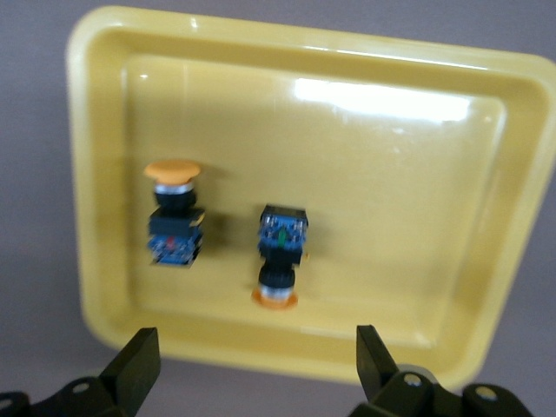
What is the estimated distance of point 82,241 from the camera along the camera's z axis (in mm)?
262

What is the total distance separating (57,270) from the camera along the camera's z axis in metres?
0.30

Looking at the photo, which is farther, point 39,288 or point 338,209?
point 39,288

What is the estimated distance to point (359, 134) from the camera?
25.2cm

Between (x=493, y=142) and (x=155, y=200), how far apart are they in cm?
26.7

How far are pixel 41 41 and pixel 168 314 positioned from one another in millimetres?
241

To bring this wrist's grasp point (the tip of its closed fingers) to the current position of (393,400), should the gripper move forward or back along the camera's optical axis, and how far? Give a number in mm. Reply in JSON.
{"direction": "back", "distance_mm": 70}

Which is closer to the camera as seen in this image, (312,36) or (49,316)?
(312,36)

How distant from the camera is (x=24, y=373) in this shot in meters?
0.34

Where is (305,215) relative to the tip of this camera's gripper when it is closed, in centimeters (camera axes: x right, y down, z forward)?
(3.1, -5.6, 9.9)

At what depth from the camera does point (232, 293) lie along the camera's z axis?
0.979 feet

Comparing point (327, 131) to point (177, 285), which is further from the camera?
point (177, 285)

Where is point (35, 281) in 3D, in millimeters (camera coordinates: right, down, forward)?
(-227, 67, 308)

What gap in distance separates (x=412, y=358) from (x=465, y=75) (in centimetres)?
23.1

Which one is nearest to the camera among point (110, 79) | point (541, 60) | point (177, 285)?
point (541, 60)

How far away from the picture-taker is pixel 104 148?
0.825ft

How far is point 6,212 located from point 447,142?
369 millimetres

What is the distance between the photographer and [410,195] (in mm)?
263

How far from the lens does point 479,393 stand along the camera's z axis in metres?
0.10

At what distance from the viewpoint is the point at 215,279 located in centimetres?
29.6

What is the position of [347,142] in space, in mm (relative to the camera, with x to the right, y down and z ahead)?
(51, -51, 254)

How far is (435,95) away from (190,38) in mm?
174

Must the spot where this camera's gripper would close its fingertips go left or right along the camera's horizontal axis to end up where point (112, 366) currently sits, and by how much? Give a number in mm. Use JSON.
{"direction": "left", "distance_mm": 48}

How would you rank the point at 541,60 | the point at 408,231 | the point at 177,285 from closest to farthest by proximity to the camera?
the point at 541,60, the point at 408,231, the point at 177,285

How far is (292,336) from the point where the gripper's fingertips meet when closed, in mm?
148

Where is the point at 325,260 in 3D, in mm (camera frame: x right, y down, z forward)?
(38, 42, 284)

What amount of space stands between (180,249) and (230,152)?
8.5 centimetres
